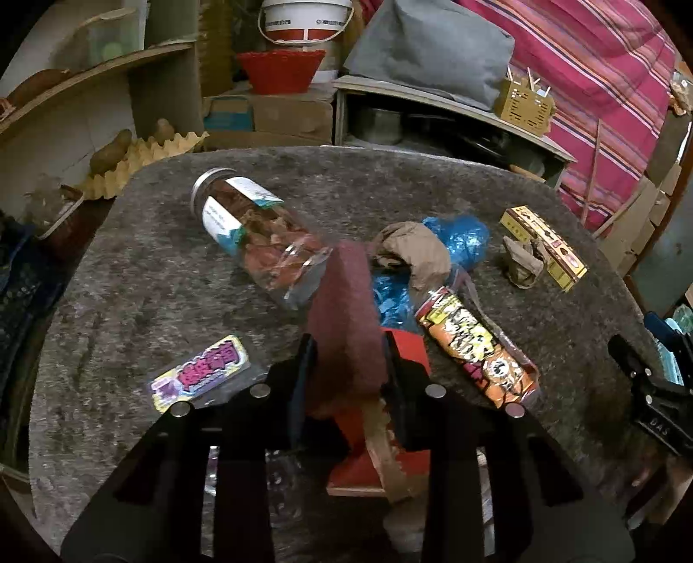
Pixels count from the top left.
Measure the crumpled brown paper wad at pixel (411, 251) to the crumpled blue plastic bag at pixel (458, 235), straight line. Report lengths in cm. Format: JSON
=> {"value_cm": 5.1}
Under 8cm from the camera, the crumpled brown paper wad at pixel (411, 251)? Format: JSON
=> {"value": false}
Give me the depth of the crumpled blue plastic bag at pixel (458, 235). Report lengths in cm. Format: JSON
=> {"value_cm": 18.7}
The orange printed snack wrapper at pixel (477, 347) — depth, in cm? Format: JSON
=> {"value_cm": 15.5}
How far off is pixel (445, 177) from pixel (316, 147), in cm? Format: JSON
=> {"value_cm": 17.8}
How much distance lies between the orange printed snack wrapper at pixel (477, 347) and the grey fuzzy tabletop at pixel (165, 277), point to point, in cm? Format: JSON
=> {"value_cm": 23.9}
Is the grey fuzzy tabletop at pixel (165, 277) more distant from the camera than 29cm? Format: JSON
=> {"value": false}
